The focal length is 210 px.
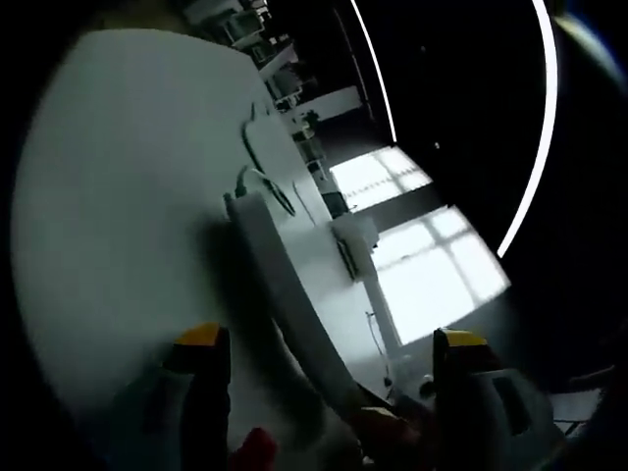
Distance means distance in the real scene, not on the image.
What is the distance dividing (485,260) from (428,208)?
4.426ft

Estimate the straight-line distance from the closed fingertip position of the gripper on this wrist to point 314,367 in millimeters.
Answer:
55

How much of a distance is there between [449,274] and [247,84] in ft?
10.086

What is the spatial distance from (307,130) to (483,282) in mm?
3761

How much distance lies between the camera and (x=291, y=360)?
0.185m

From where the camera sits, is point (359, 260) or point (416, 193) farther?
point (416, 193)

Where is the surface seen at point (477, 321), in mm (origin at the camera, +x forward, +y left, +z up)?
(2035, -1994, -1142)

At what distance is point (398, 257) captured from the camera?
302.4 cm

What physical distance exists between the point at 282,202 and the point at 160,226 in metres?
0.283

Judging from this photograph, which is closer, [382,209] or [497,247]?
[497,247]

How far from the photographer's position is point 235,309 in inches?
5.60

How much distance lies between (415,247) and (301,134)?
257.8 cm

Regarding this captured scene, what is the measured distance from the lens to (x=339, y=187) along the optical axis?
14.180 ft

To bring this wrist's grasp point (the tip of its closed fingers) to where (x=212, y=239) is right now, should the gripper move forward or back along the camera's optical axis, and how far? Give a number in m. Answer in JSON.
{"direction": "forward", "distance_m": 0.024}

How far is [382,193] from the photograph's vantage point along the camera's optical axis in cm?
385.1

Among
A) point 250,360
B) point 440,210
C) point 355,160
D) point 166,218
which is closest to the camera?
point 166,218

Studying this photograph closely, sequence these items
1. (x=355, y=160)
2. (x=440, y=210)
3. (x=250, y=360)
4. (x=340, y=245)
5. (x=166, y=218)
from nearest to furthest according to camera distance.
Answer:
(x=166, y=218) < (x=250, y=360) < (x=340, y=245) < (x=440, y=210) < (x=355, y=160)

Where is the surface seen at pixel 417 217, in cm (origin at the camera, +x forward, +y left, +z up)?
(326.4, -152.7, 30.8)

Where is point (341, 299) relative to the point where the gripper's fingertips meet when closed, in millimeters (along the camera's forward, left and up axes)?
(486, -47, -146)

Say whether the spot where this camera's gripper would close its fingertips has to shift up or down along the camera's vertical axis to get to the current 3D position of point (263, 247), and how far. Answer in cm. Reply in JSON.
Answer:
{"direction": "up", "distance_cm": 4.2}

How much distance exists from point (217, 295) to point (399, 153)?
16.430 ft

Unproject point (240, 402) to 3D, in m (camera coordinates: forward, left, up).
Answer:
(0.094, 0.058, -0.111)

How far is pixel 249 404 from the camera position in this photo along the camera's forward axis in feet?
0.327

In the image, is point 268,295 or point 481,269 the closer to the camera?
point 268,295

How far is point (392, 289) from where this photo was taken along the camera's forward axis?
9.111 feet

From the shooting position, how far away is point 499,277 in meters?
2.180

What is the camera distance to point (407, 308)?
254.1 cm
